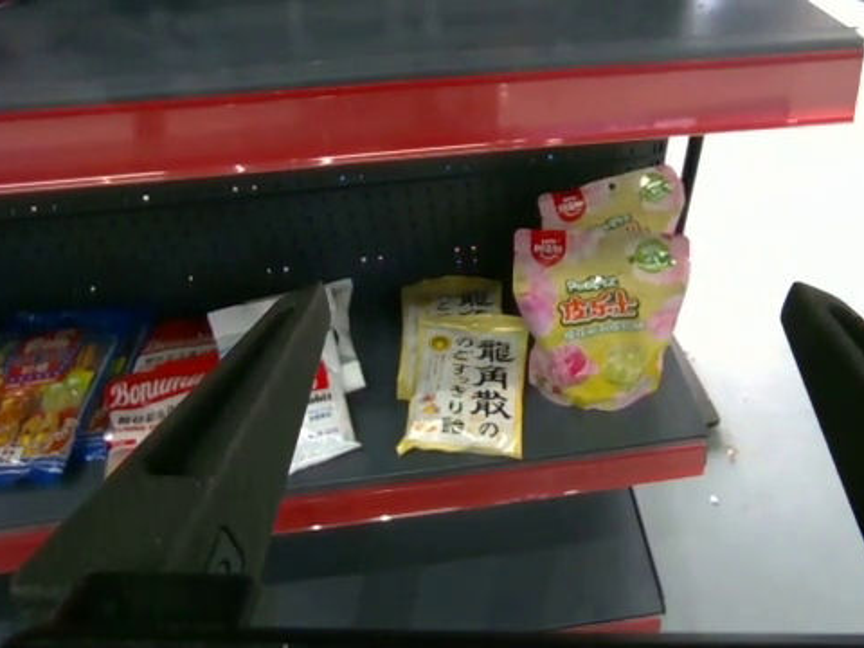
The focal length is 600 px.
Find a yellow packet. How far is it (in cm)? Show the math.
Location: (467, 368)
Edge pixels: (416, 382), (522, 388)
Size in the image = sqrt((522 - 416)**2 + (388 - 382)**2) = 106 px
Actual size ~ 12.1 cm
Depth = focal length * actual size / size in the image = 600 * 12.1 / 106 = 68.5 cm
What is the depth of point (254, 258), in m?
0.76
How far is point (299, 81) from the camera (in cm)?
30.7
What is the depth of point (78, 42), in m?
0.37
